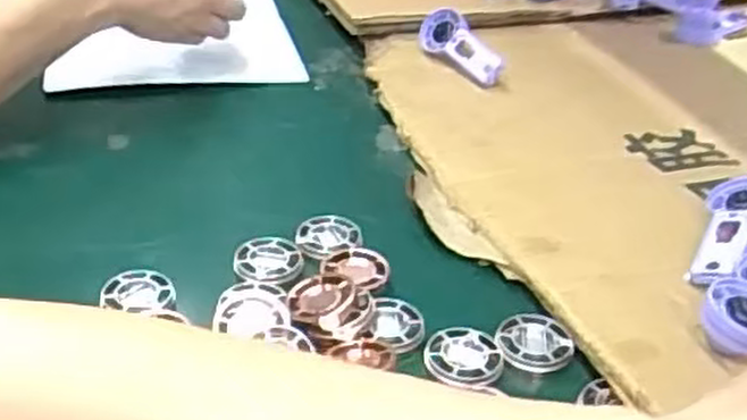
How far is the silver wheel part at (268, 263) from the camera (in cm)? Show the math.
Opposite edges: (233, 256), (304, 263)
Physical size: about 4.2 cm
Size in the image = sqrt((304 - 233)^2 + (263 - 256)^2) = 71 px
Focal length: about 880 px
Distance from the camera = focal length * physical size / size in the image = 880 * 4.2 / 71 = 52.1 cm
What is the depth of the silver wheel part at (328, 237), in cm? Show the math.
Opposite edges: (296, 245), (357, 224)
Physical size: about 3.9 cm
Size in the image = sqrt((357 - 296)^2 + (245 - 224)^2) = 65 px
Distance from the camera = focal length * physical size / size in the image = 880 * 3.9 / 65 = 52.8 cm
